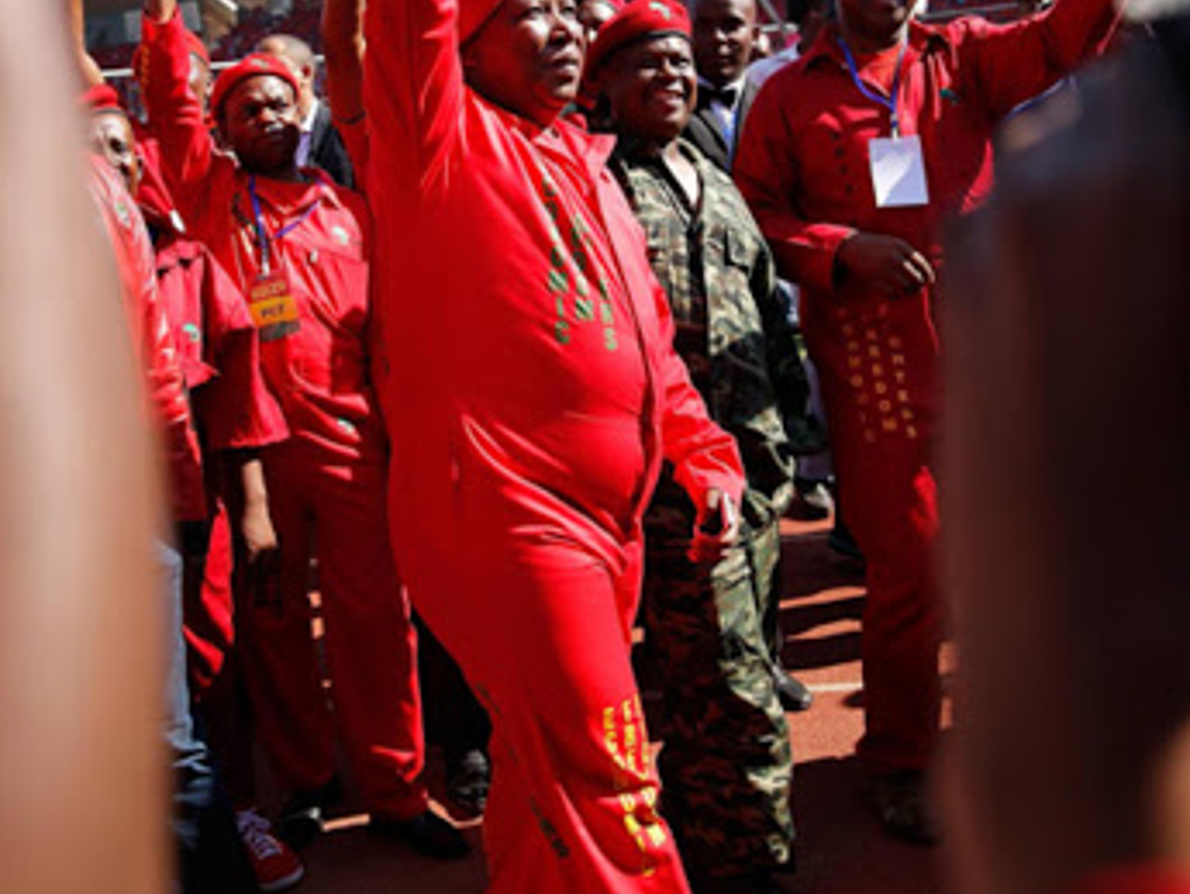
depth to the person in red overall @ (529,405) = 3335 millimetres.
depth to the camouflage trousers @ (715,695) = 3761 millimetres.
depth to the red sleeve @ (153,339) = 3761 millimetres.
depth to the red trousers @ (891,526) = 4157 millimetres.
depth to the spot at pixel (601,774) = 3230 millimetres.
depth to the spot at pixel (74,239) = 1705 millimetres.
